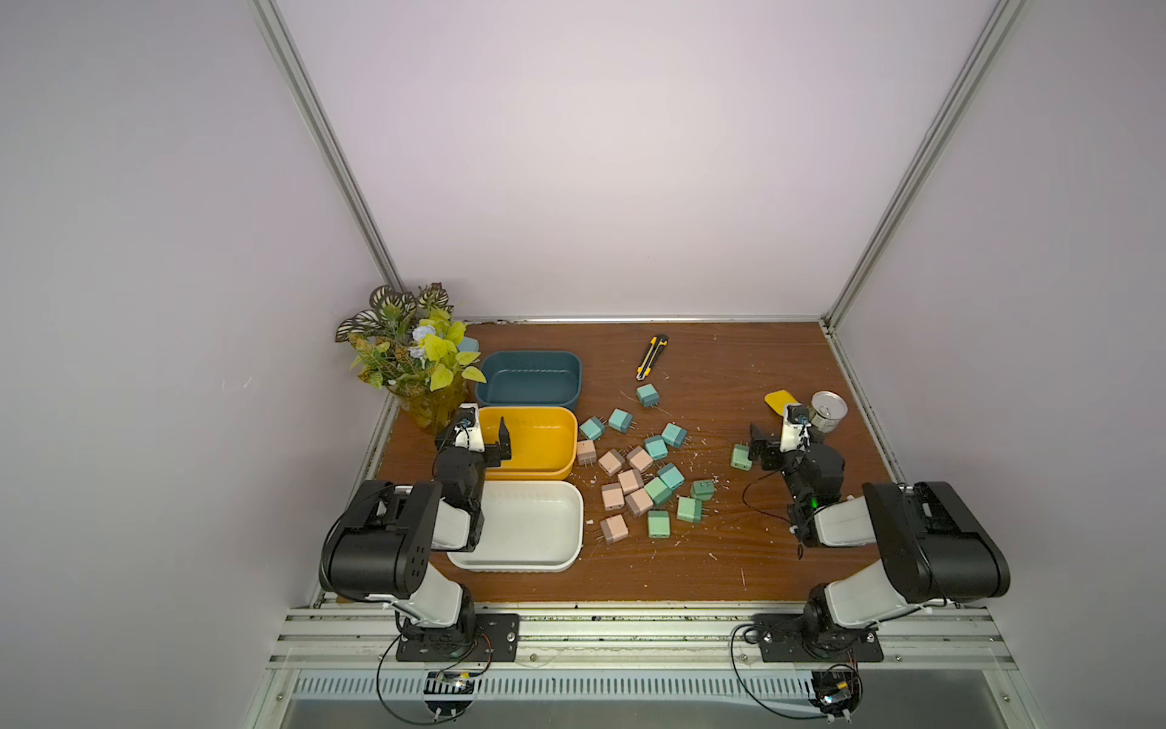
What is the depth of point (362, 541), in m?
0.47
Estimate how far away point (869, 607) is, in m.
0.56
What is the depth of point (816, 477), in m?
0.71
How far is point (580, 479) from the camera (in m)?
0.94
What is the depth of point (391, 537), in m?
0.47
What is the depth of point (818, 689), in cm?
70.3
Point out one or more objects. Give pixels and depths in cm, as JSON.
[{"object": "teal plug", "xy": [648, 395], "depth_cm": 104.4}, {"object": "potted green plant", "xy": [416, 349], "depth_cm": 82.6}, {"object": "yellow black utility knife", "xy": [657, 344], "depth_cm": 115.6}, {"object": "teal storage bin", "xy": [511, 377], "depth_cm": 110.5}]
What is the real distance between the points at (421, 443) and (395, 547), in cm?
57.5
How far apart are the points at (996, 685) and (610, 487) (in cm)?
69.6
